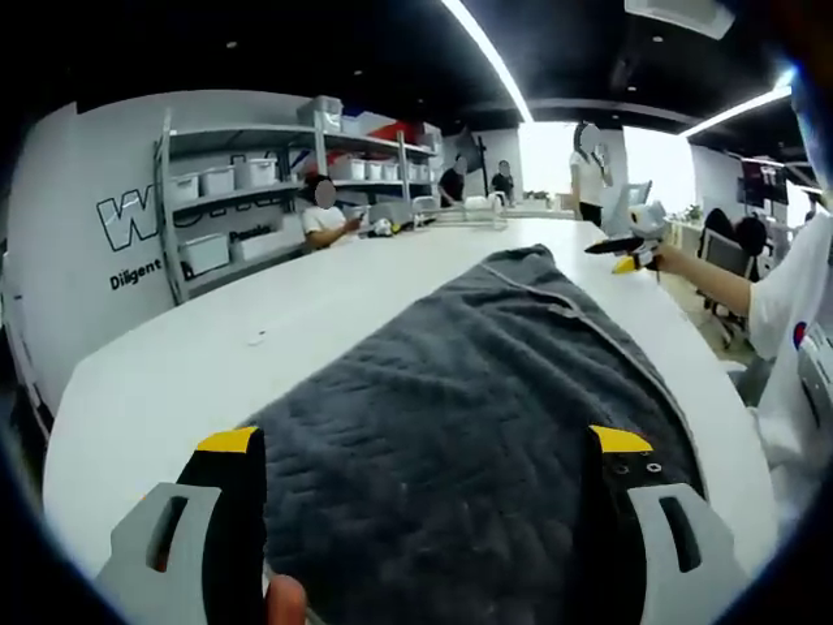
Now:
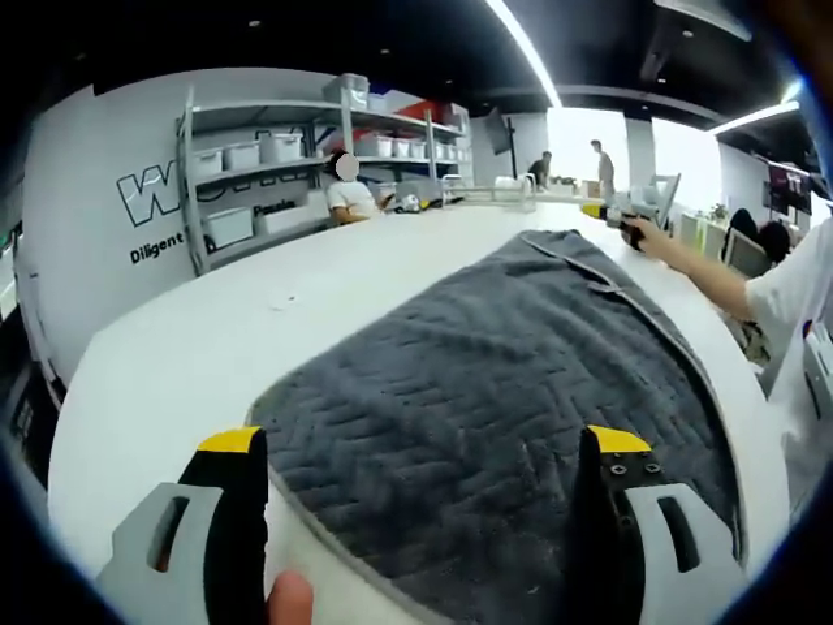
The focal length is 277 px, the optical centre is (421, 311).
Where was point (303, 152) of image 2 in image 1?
[278, 177]
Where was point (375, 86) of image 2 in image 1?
[348, 108]
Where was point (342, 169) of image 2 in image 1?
[321, 195]
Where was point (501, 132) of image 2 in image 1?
[472, 150]
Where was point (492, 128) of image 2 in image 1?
[463, 146]
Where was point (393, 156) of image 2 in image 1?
[366, 179]
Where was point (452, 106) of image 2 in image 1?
[424, 125]
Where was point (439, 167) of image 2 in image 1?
[412, 188]
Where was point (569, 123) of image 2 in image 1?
[540, 137]
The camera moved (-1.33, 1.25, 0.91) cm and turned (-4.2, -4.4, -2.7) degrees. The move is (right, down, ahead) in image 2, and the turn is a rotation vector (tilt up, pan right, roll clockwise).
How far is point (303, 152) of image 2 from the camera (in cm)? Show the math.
In image 1: (278, 177)
Lens distortion: too large to triangulate
Depth by eye: about 244.0 cm
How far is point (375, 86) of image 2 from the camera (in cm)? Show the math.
In image 1: (348, 108)
Lens distortion: too large to triangulate
Depth by eye: about 299.0 cm
